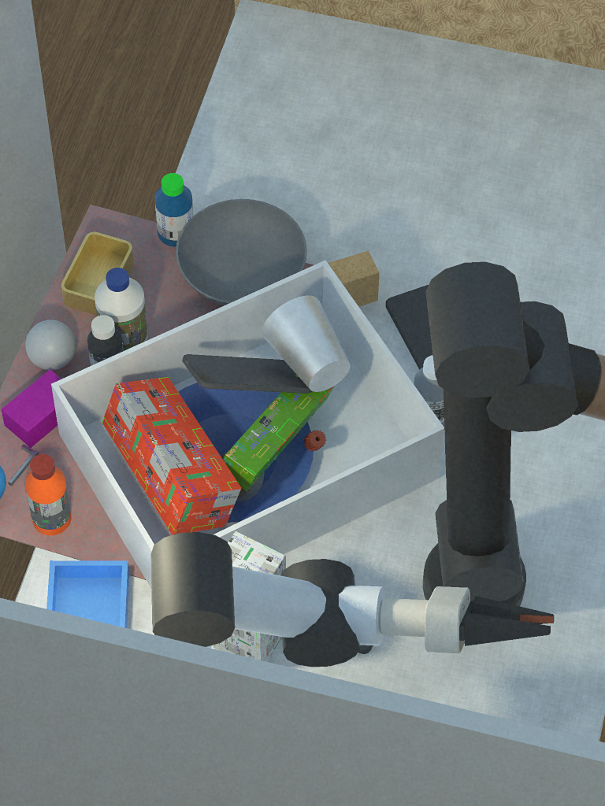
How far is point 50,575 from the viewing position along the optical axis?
2745mm

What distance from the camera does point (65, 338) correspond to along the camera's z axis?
291.3 cm

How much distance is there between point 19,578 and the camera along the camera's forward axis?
3844mm

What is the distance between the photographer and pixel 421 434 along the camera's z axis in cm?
276.1

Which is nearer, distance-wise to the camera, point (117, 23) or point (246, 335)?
point (246, 335)

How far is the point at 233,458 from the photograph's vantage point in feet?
9.044

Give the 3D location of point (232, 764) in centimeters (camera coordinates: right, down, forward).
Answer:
(-7.4, 38.5, 235.4)

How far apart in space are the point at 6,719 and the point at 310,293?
794 millimetres

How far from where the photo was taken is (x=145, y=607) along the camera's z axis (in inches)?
108.83

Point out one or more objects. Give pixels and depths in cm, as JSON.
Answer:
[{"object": "ball", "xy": [50, 345], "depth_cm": 290.3}, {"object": "tray", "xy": [90, 589], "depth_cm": 277.2}]

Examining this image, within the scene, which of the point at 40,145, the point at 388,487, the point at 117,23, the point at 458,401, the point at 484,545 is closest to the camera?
the point at 458,401

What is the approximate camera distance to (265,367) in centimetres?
285.6

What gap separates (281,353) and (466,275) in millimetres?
592

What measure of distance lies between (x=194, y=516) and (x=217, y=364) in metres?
0.214

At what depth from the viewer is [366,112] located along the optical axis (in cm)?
320.4

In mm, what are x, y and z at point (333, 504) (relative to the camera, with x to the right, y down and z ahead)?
(39, 128, 2771)

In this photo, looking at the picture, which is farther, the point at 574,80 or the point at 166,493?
the point at 574,80

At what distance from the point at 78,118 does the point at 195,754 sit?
7.489 feet
